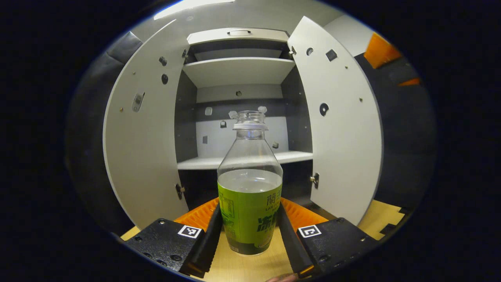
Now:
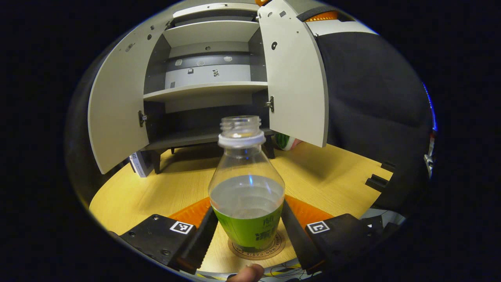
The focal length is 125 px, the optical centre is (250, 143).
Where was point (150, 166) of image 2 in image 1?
hidden
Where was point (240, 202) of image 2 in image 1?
moved
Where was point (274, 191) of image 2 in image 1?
moved
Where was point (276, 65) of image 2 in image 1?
[326, 138]
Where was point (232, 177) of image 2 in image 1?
moved
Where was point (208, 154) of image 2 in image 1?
hidden
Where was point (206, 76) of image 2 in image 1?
hidden
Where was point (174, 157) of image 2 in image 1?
hidden
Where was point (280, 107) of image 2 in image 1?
[327, 187]
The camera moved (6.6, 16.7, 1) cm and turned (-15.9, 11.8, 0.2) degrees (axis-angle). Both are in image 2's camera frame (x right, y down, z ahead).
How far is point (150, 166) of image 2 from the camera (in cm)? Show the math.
In image 1: hidden, so can't triangulate
Depth ≈ 37.0 cm
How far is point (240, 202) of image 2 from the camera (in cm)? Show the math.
In image 1: it moved, so can't triangulate
Depth ≈ 8.4 cm
